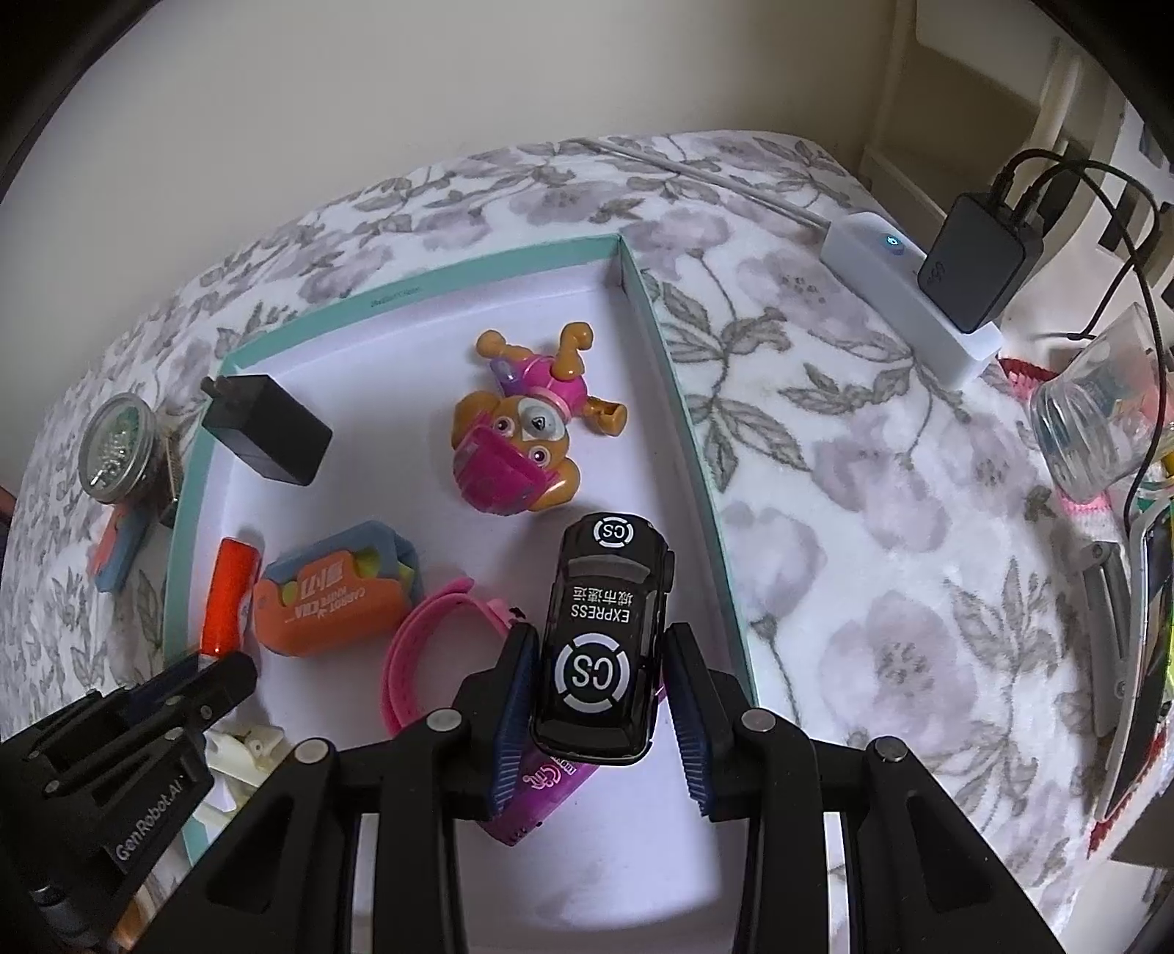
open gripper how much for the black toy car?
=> 29mm.
